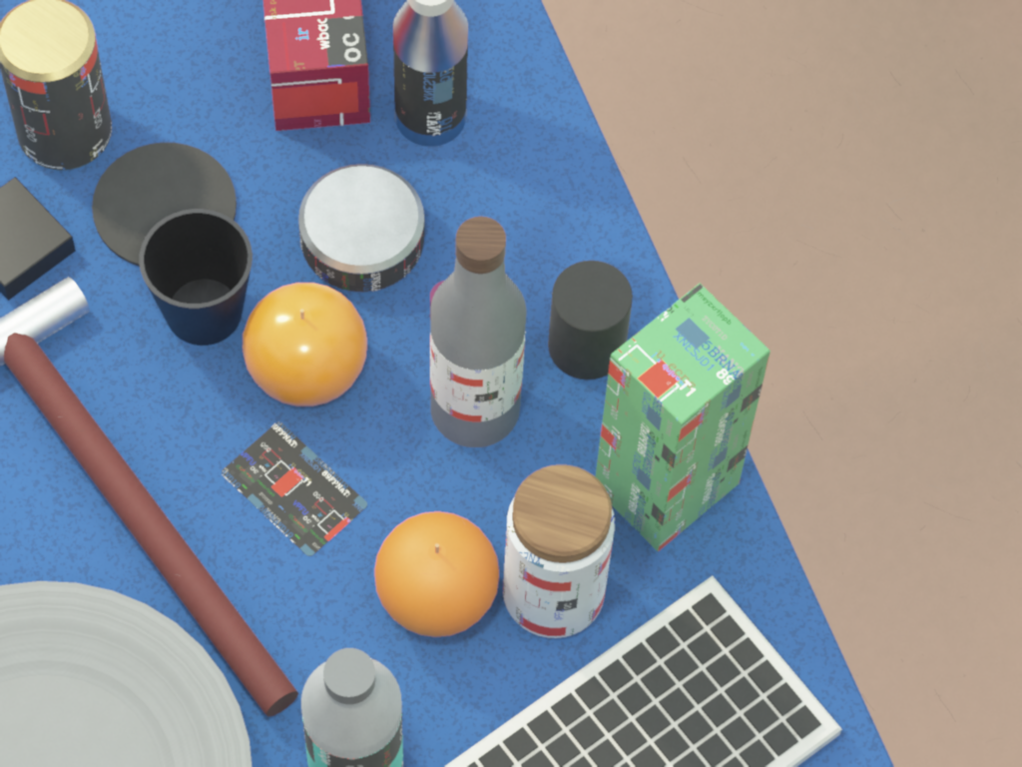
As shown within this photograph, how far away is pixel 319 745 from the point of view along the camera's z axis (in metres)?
1.69

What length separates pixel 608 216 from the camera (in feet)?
6.47

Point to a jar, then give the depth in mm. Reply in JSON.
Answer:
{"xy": [558, 551], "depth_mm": 1712}

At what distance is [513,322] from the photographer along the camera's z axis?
1.76 m

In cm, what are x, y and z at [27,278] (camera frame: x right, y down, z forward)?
(-32.7, -7.1, 192.6)

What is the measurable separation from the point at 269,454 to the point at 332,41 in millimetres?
288

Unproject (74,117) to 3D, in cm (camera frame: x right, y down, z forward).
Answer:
(-29.4, -17.9, 191.8)

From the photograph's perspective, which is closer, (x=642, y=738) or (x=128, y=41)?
(x=642, y=738)

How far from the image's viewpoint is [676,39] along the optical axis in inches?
115.79

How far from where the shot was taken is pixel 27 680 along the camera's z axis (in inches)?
71.14

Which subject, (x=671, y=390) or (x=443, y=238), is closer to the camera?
(x=671, y=390)

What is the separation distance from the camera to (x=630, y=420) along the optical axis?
1.75 metres

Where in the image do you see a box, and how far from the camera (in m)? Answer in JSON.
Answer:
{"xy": [28, 239], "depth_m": 1.928}

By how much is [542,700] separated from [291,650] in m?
0.17

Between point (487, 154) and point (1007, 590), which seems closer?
point (487, 154)

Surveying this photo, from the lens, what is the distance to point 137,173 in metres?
1.97

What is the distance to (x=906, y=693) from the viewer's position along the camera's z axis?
103.57 inches

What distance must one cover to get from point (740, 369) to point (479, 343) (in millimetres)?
168

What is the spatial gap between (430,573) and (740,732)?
21.9 cm
